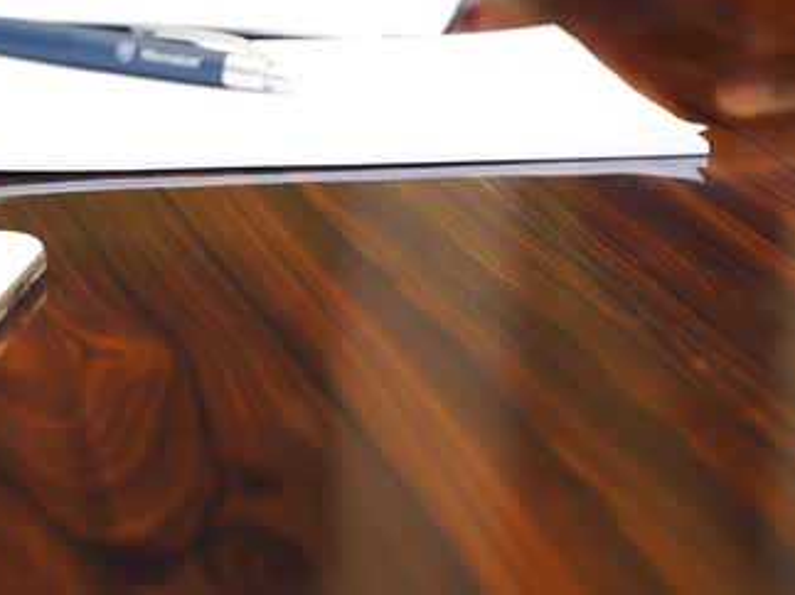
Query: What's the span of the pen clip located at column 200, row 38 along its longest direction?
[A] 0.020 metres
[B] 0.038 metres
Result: [B]
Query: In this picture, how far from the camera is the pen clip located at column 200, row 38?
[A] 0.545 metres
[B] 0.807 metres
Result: [B]
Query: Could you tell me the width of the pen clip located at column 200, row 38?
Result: 0.005 metres
